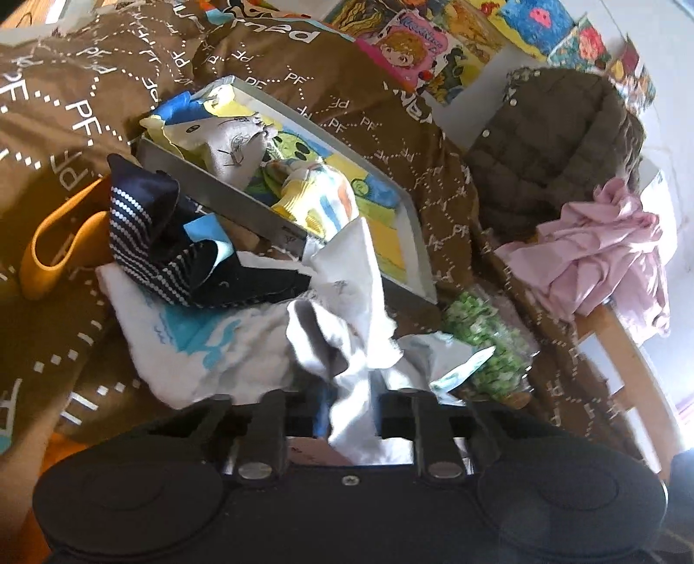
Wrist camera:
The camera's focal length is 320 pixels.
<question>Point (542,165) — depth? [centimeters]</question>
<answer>about 70.9 centimeters</answer>
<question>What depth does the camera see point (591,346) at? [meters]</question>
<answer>about 0.526 meters</answer>
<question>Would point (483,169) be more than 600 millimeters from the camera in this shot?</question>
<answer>yes</answer>
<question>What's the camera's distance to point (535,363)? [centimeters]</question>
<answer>about 42.6 centimeters</answer>
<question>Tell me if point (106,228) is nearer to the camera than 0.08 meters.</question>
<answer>no</answer>
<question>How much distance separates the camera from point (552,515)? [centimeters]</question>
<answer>about 4.0 centimeters</answer>
